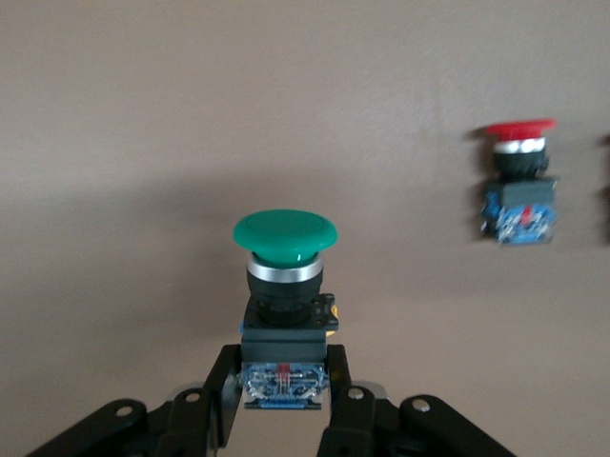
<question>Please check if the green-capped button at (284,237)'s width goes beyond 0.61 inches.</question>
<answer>Yes.</answer>
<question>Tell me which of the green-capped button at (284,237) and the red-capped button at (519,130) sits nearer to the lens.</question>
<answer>green-capped button</answer>
